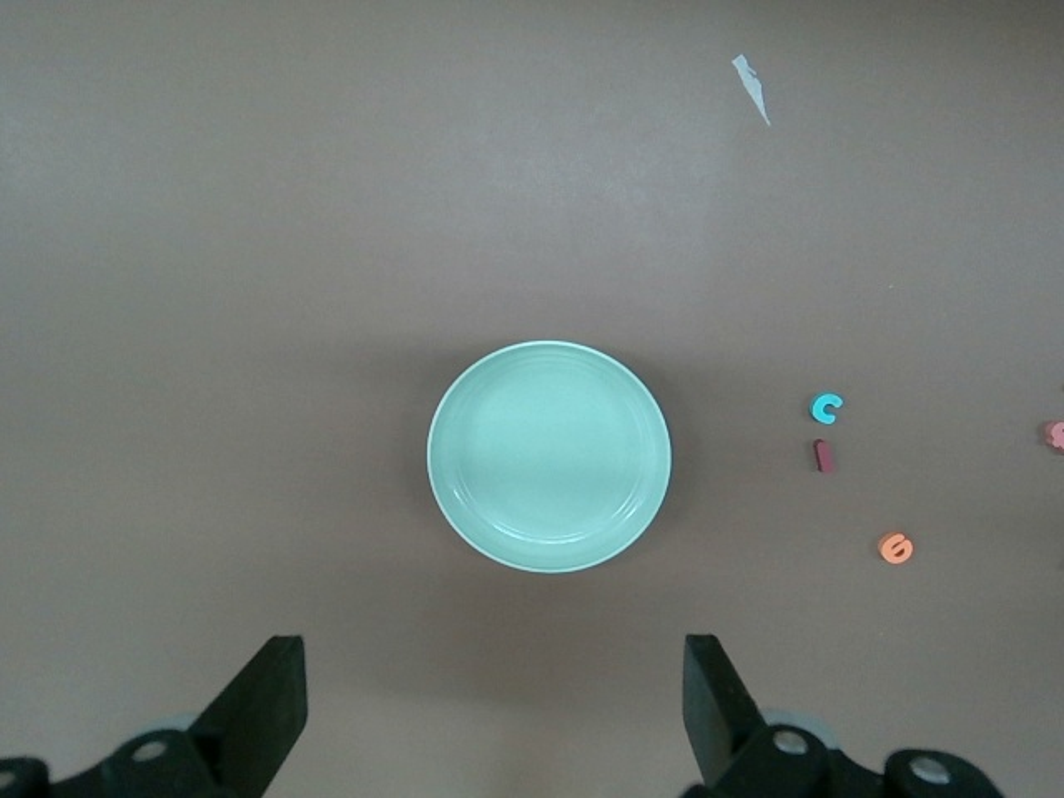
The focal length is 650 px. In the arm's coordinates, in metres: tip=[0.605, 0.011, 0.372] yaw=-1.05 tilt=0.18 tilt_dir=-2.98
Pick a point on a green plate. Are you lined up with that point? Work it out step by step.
Green plate: pixel (549, 458)
Going straight down, the gripper lands at: (553, 366)
Error right in the picture ≈ -0.004 m
Error up in the picture ≈ -0.078 m
Picture right, in the arm's axes = (cos(yaw), sin(yaw)) = (cos(-1.05), sin(-1.05)) = (0.498, -0.867)
Picture up, in the arm's axes = (-sin(yaw), cos(yaw)) = (0.867, 0.498)
Move = error right × picture right + error up × picture up = -0.004 × (0.498, -0.867) + (-0.078) × (0.867, 0.498) = (-0.070, -0.035) m
Target = tip + move = (0.605, 0.011) + (-0.070, -0.035) = (0.535, -0.024) m
Length of the move = √((-0.070)² + (-0.035)²) = 0.078 m
Lined up (within 0.02 m)? 0.078 ≥ 0.02, so no
